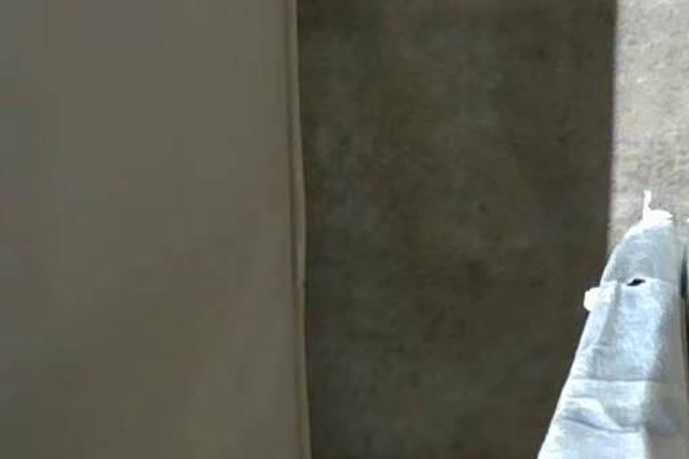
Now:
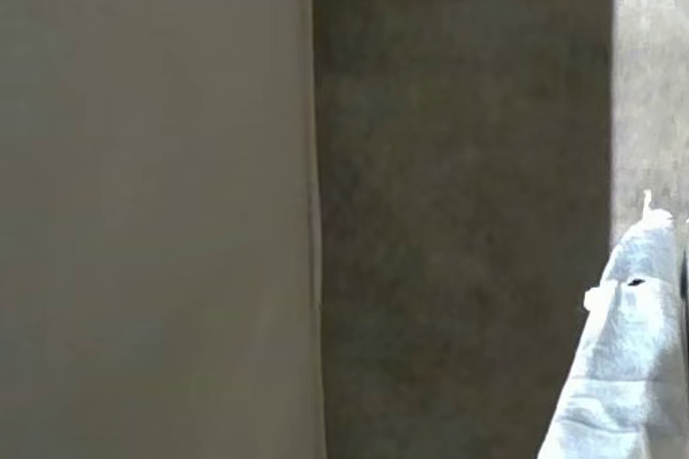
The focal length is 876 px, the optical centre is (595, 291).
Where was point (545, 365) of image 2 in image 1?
[540, 339]
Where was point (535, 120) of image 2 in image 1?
[534, 85]
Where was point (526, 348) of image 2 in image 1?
[520, 323]
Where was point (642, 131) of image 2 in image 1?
[646, 100]
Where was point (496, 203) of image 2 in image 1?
[492, 171]
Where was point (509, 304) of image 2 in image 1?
[504, 277]
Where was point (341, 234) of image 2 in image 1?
[329, 200]
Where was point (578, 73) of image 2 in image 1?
[581, 36]
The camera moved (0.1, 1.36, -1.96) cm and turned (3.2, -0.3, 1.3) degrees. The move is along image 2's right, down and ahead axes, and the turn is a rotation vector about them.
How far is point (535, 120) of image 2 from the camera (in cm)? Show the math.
In image 1: (534, 85)
Lens distortion: small
Without the rotation = (534, 85) rotated by (-3.2, 0.3, -1.3) degrees = (535, 137)
Shift in y = 137 - 120 = 17 px
Pixels from centre = 137 - 291 = -154 px
Depth = (focal length × move down - pixels from centre × move ahead) / shift = (876 × 1.36 - (-154) × (-1.96)) / 17 = (1191.36 - 301.84) / 17 = 889.52 / 17 = 52.3 cm
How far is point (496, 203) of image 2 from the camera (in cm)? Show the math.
In image 1: (492, 171)
Lens distortion: small
Without the rotation = (492, 171) rotated by (-3.2, 0.3, -1.3) degrees = (495, 223)
Shift in y = 223 - 203 = 20 px
Pixels from centre = 223 - 291 = -68 px
Depth = (focal length × move down - pixels from centre × move ahead) / shift = (876 × 1.36 - (-68) × (-1.96)) / 20 = (1191.36 - 133.28) / 20 = 1058.08 / 20 = 52.9 cm
